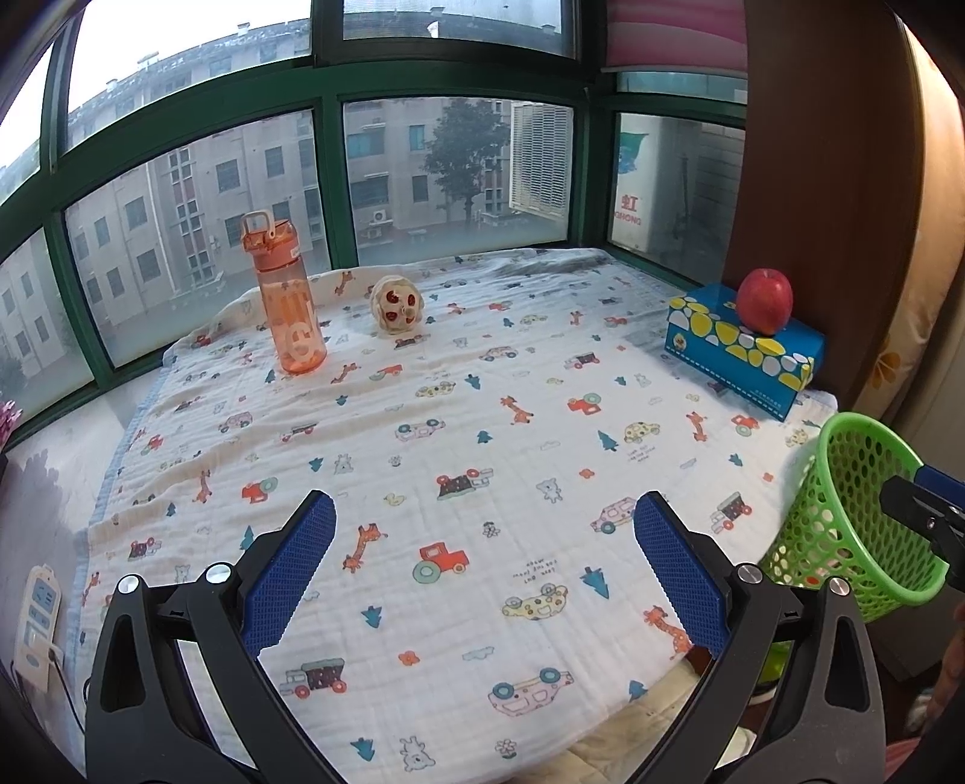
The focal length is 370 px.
Q1. If you had to point to where the red apple is, would you point left or right of centre?
A1. right

Q2. If this photo were flipped horizontally, which side would the red apple be on, left or right?
A2. left

